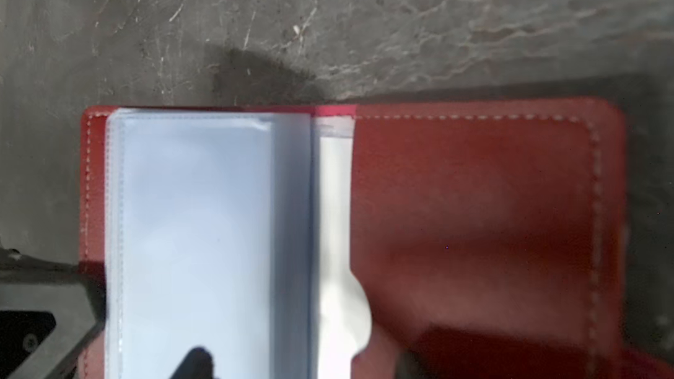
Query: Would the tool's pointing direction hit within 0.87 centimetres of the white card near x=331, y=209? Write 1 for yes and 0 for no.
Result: 0
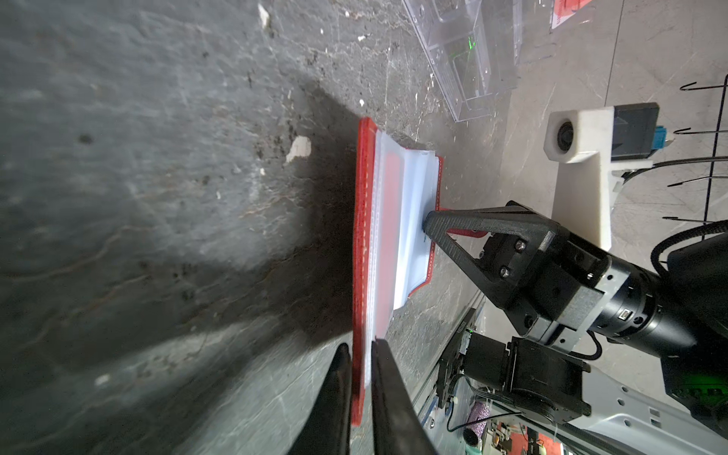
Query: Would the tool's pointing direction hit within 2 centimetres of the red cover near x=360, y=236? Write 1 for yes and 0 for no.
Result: 0
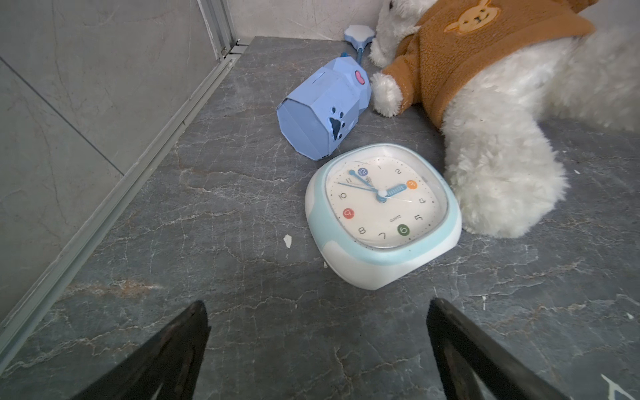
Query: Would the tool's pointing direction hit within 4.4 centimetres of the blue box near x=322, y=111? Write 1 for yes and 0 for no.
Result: 0
